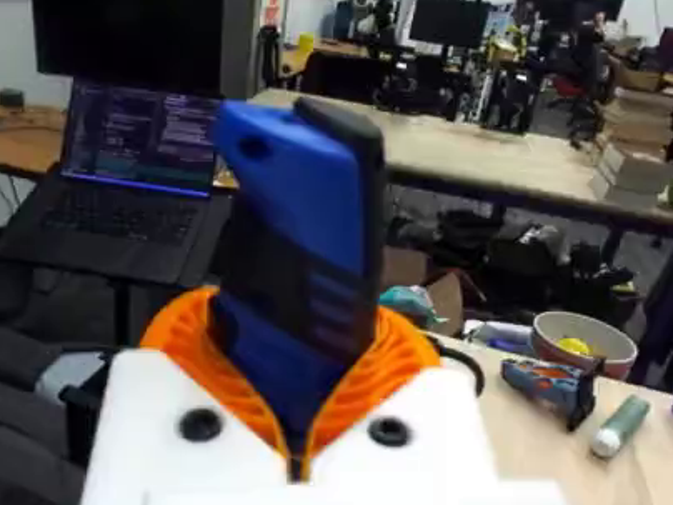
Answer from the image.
1. How far is it from the spot at (473, 240) over to the spot at (210, 24)? (Unit: m)
1.52
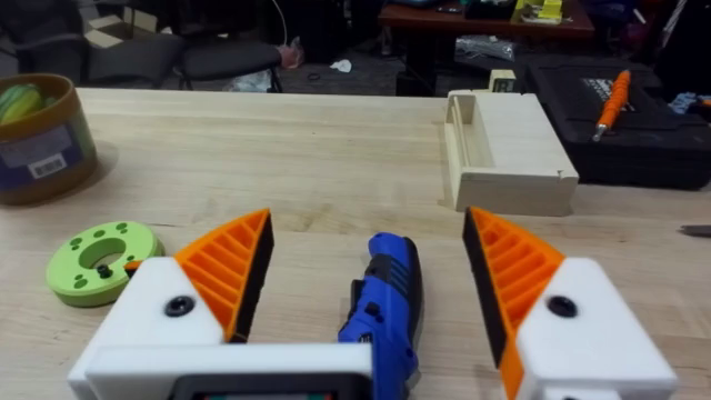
2. How far is it from the spot at (56, 110) over to the spot at (659, 179)? (Unit: m)
0.65
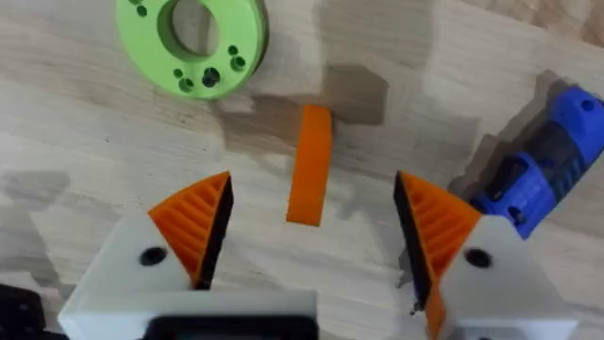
3. How far is it from the spot at (468, 151) over to the spot at (28, 187)? (Unit: m)
0.37
